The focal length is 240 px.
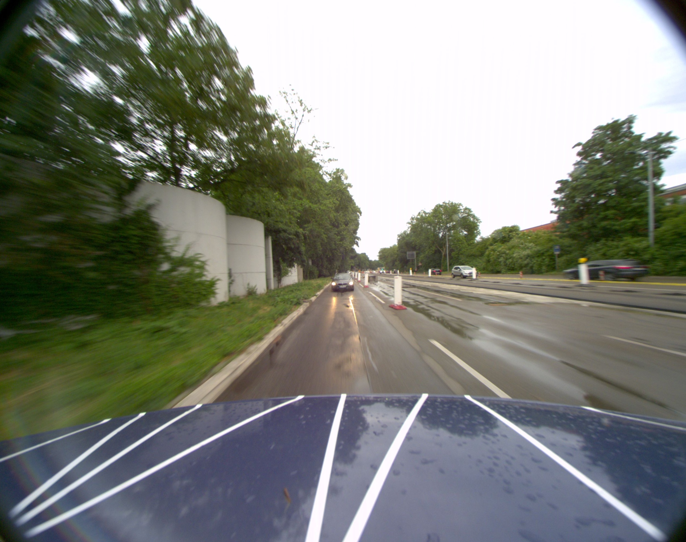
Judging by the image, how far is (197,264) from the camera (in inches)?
344

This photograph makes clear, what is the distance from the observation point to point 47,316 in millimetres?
6222

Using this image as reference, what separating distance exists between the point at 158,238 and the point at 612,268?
2493 cm

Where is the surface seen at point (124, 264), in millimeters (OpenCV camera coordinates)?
(-6498, -283, 7129)

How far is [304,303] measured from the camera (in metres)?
12.1

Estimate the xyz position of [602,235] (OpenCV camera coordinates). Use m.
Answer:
(24.37, -3.61, 22.74)

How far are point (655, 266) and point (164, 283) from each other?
25064 mm

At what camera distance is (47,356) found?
4.30m

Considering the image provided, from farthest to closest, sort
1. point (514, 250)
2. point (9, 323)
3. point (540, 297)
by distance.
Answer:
point (514, 250)
point (540, 297)
point (9, 323)

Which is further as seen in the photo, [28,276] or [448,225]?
[448,225]

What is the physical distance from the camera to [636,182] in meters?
21.3

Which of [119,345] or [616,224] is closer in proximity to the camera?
[119,345]

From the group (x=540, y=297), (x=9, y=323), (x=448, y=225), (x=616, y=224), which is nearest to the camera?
(x=9, y=323)

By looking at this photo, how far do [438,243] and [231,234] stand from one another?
224ft

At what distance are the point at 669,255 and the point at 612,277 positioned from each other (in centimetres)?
572

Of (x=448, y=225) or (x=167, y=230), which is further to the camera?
(x=448, y=225)

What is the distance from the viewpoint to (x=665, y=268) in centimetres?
1748

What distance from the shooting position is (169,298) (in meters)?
7.90

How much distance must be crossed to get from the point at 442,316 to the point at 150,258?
952cm

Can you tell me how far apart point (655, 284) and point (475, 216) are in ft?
162

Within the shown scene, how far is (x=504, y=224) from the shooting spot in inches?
1654

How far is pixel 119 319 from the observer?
23.6 ft

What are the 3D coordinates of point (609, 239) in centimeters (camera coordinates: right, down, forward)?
(2505, -325, 2280)
